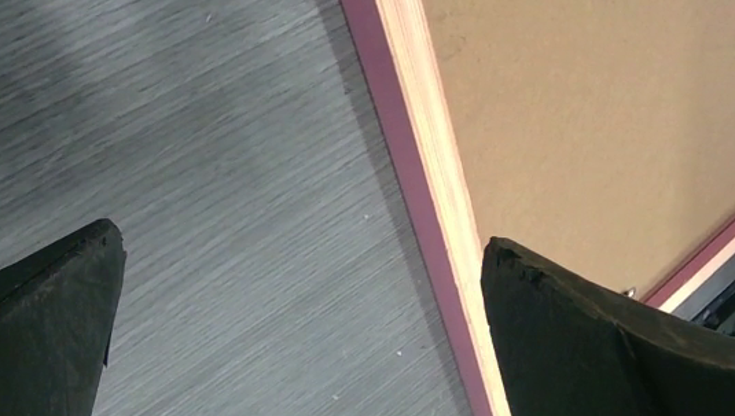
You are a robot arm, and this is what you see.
Query: So how much further back is point 671,265 than point 18,321, then? No need to be exact. Spell it out.
Result: eleven inches
Query: Which is the closer of the two, point 7,251 or point 488,190?
Result: point 7,251
Query: Need to know if point 716,208 is further from the camera than point 322,265.
Result: yes
